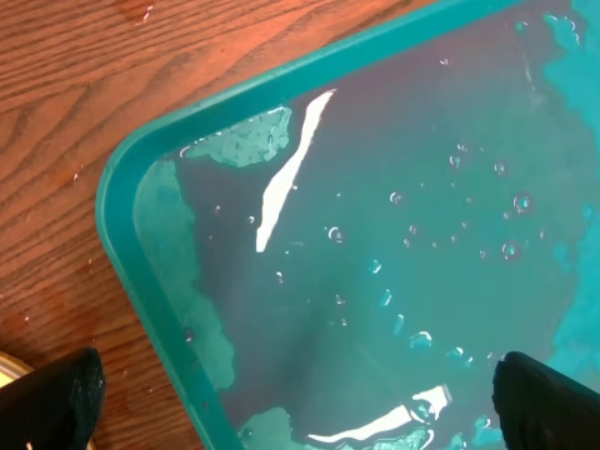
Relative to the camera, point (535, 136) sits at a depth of twenty-four centimetres.
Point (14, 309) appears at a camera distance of twenty-one centimetres.
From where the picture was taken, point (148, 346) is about twenty-two centimetres away.
